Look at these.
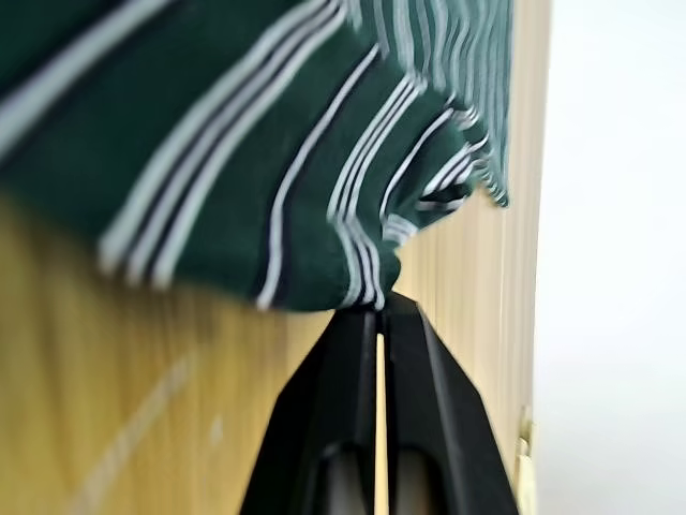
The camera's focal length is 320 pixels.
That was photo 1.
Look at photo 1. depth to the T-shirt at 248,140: 3.2 inches
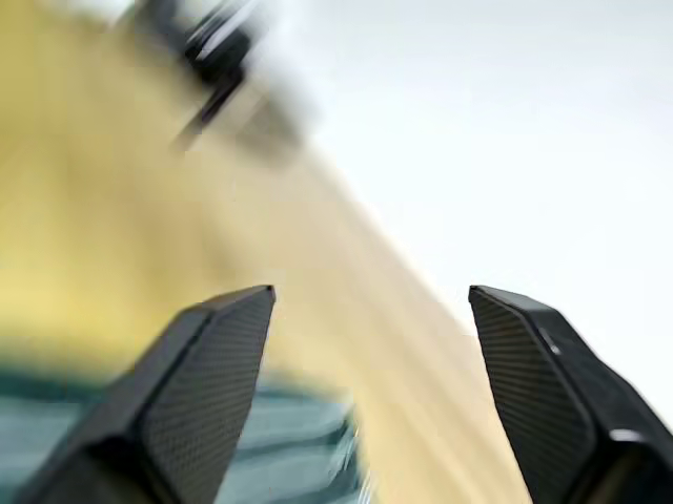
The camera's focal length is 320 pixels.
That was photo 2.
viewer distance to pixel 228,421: 2.9 inches
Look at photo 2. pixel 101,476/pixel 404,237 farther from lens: pixel 404,237
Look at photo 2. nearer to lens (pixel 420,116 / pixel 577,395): pixel 577,395
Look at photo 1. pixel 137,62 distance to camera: 2.5 inches
